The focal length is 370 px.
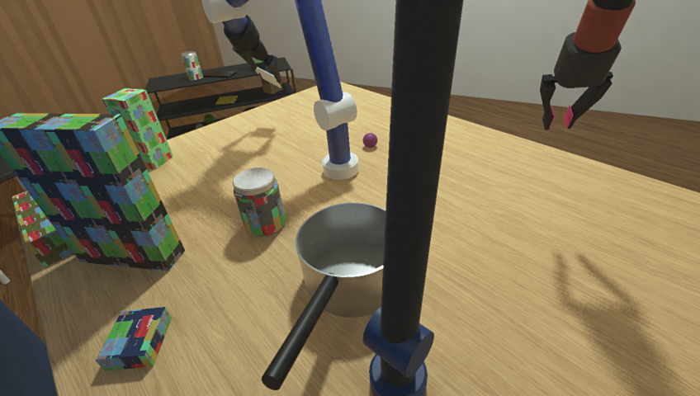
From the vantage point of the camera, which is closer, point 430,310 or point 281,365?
point 281,365

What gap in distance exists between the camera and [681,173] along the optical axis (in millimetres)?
2013

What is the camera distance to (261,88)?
199.7cm

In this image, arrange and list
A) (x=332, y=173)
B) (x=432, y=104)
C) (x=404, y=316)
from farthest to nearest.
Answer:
(x=332, y=173), (x=404, y=316), (x=432, y=104)

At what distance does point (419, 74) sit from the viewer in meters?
0.236

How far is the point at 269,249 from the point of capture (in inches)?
27.39

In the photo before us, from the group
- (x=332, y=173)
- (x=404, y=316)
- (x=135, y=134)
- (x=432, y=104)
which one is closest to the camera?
(x=432, y=104)

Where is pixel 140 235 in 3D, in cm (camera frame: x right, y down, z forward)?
(-35.5, 6.4, 62.0)

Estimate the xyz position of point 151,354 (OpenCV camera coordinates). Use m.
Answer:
(-0.281, 0.221, 0.517)

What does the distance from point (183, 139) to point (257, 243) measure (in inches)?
23.09

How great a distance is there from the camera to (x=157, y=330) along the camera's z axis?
21.19 inches

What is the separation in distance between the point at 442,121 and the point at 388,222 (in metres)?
0.099

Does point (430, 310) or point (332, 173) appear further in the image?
point (332, 173)

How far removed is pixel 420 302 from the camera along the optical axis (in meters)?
0.363

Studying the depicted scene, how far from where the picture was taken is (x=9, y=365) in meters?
0.841

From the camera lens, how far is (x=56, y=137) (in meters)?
0.521

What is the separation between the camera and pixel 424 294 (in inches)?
23.08

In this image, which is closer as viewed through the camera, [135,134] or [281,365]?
[281,365]

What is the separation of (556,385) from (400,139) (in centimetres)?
40.6

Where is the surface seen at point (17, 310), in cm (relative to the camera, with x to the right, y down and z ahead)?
(-143.3, 48.6, 157.6)

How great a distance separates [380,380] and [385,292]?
15.5 cm

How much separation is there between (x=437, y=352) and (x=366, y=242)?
0.239m

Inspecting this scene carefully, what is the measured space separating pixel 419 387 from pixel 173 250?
0.492 metres
